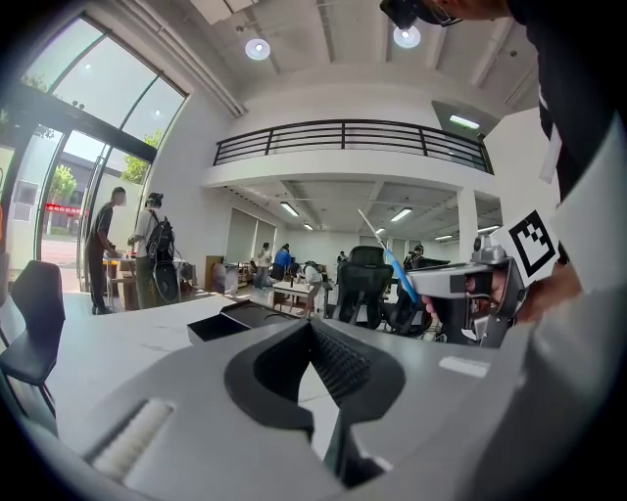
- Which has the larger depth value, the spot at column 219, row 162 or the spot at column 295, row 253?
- The spot at column 295, row 253.
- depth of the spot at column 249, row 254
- 5.21 m.
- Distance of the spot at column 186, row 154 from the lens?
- 2.33 m.
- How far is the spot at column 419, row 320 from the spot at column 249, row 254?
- 5.25 m.
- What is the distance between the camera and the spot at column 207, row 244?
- 3.35 m.
